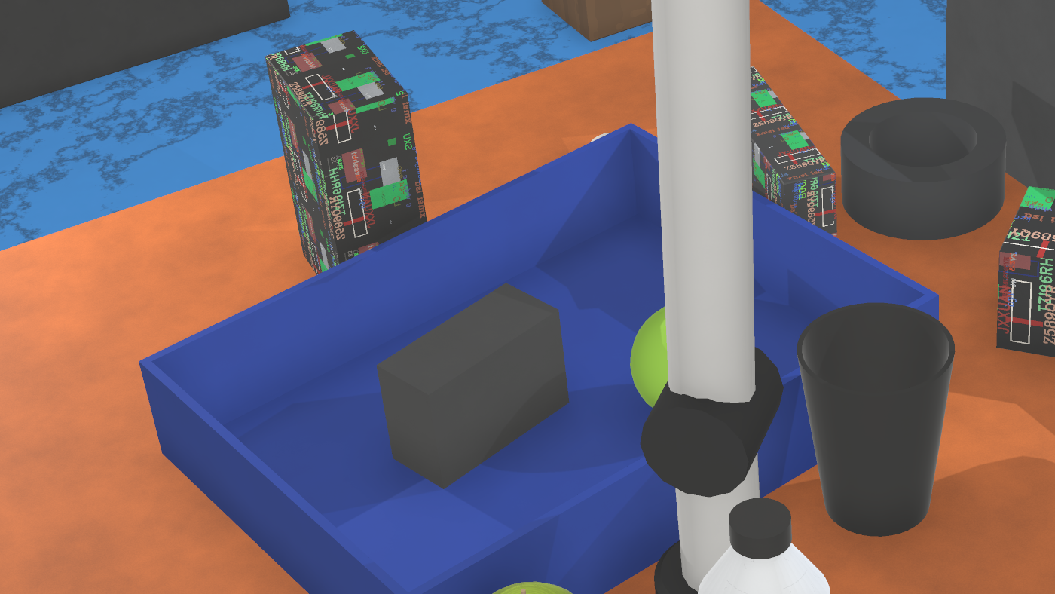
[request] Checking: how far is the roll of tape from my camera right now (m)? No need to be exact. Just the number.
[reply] 1.5
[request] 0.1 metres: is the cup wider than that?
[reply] no
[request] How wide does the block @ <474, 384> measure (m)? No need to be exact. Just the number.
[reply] 0.1
